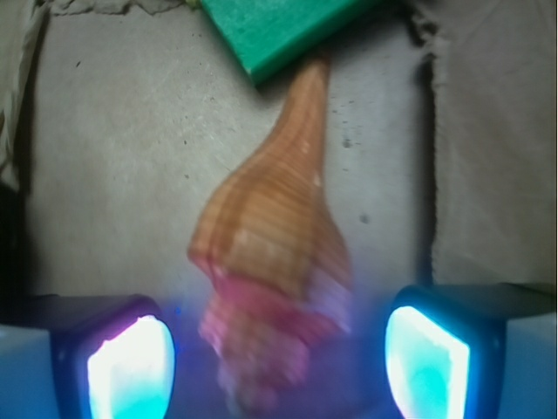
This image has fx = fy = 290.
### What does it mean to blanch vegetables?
Boil them briefly, then cool them in ice water.

### What distance separates the green block at (279, 30) from the camera?
About 59 mm

### Need depth of the spot at (424, 161) from the camera.
About 72 mm

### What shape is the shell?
It is wide and knobbly in the middle, tapering to a long, narrow stem at one end.

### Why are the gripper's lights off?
They aren't off; they're glowing brightly.

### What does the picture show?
A blurry orange and pink spiral seashell lies on a greyish-brown surface near a green object, with two glowing gripper fingers at the bottom.

